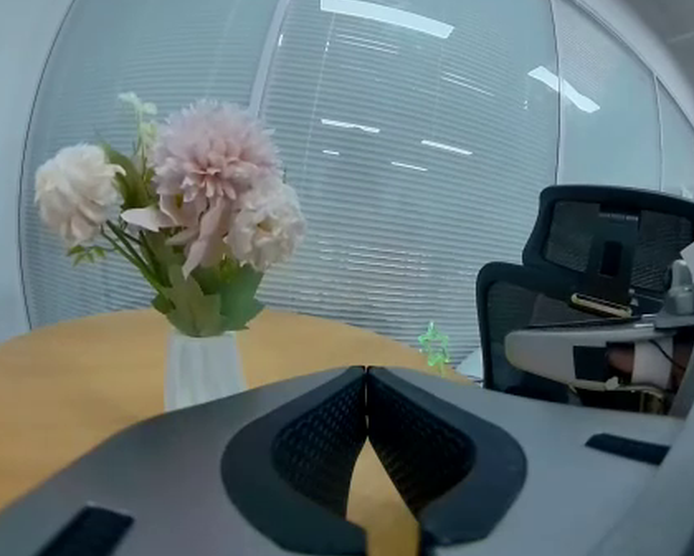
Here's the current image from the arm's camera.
1. What depth would a depth sensor at the camera report for the surface at column 496, row 83 (cm)?
63.0 cm
2. What depth would a depth sensor at the camera report for the surface at column 255, row 143 (cm)?
9.9 cm
3. What depth would a depth sensor at the camera report for the surface at column 565, row 263 (cm)?
32.9 cm
4. What depth would a depth sensor at the camera report for the surface at column 304, row 298 (cm)?
77.9 cm
